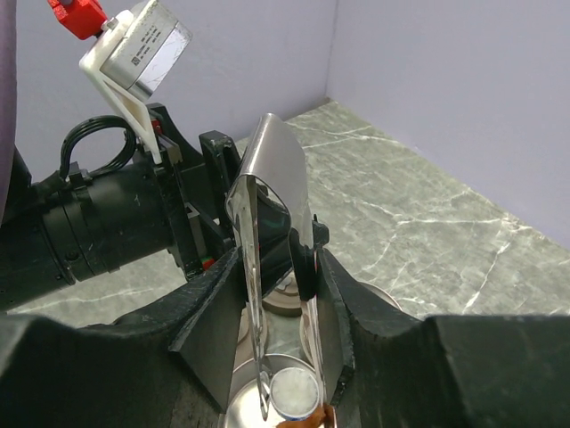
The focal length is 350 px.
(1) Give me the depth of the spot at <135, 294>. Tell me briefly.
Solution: Depth: 44.2 centimeters.
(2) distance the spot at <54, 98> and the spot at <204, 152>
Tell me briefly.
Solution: About 40.8 centimeters apart.
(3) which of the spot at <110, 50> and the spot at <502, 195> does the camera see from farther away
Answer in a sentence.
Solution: The spot at <502, 195> is deeper.
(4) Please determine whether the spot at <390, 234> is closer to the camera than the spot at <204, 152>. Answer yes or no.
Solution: no
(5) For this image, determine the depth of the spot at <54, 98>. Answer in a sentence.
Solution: Its depth is about 45.7 centimeters.
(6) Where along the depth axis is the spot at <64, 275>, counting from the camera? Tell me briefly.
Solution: 18.4 centimeters.
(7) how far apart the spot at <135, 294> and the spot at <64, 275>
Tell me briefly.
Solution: approx 27.8 centimeters
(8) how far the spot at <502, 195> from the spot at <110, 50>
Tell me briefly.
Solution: approx 57.9 centimeters
